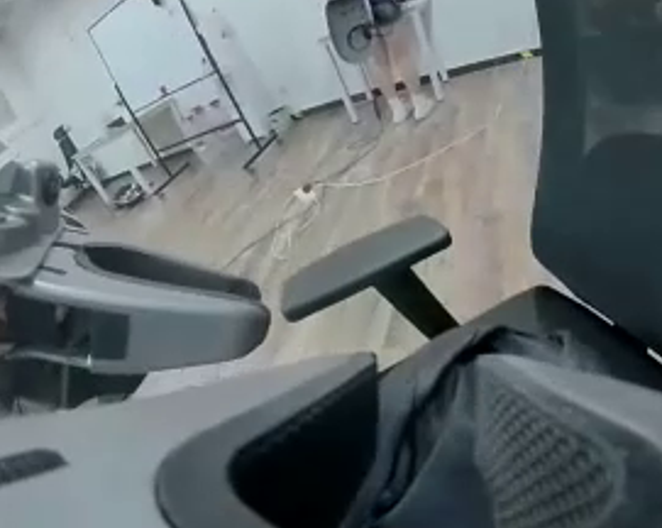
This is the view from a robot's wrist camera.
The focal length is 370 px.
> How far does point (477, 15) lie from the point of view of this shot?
90.4 in.
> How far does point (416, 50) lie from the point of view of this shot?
94.9 in.
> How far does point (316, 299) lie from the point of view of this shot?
19.4 in.
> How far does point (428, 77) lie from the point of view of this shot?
102.7 in.
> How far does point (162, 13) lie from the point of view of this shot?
96.9 in.
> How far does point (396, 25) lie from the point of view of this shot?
87.1 in.
